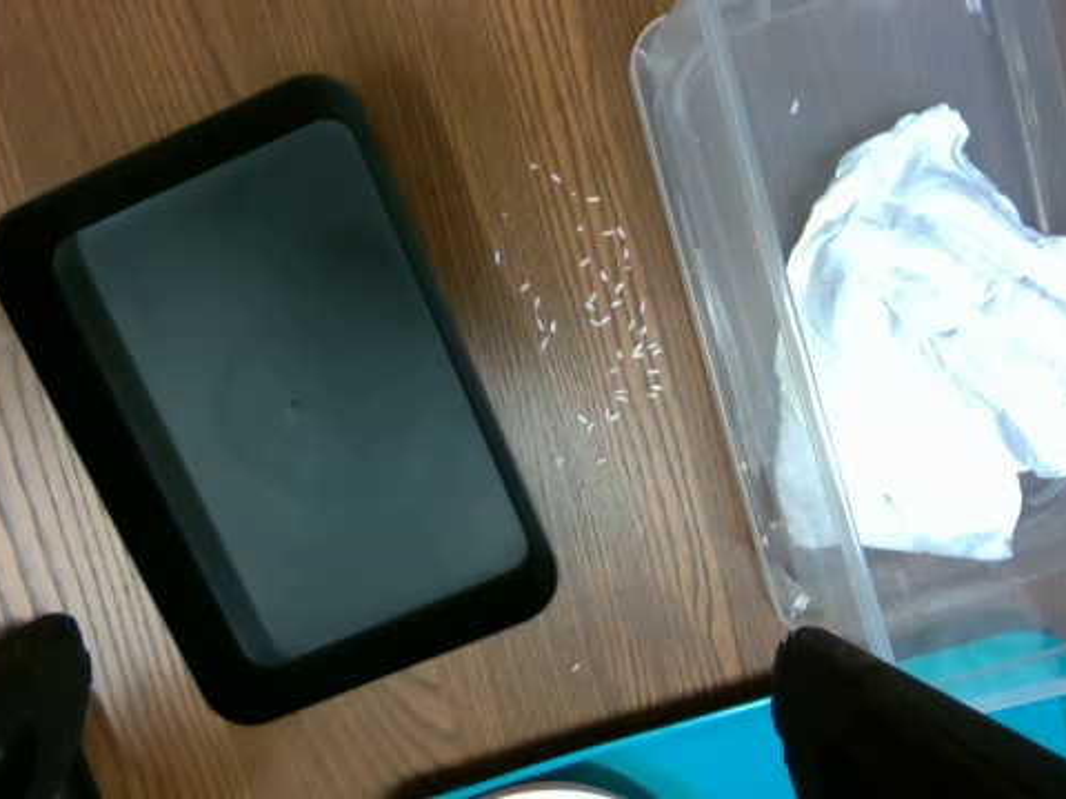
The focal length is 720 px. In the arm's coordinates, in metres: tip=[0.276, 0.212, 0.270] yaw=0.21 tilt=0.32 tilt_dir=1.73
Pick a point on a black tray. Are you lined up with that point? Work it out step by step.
Black tray: pixel (214, 280)
Going straight down, the gripper lands at: (424, 394)
Error right in the picture: about -0.107 m
Error up in the picture: about 0.056 m
Picture right, in the arm's axes = (cos(yaw), sin(yaw)) = (cos(0.21), sin(0.21)) = (0.978, 0.208)
Picture up, in the arm's axes = (-sin(yaw), cos(yaw)) = (-0.208, 0.978)
Move = error right * picture right + error up * picture up = -0.107 * (0.978, 0.208) + 0.056 * (-0.208, 0.978) = (-0.116, 0.033) m
New position = tip + move = (0.276, 0.212) + (-0.116, 0.033) = (0.160, 0.245) m
Length of the move = sqrt((-0.116)^2 + 0.033^2) = 0.121 m
Lined up (within 0.02 m)? 0.121 >= 0.02, so no
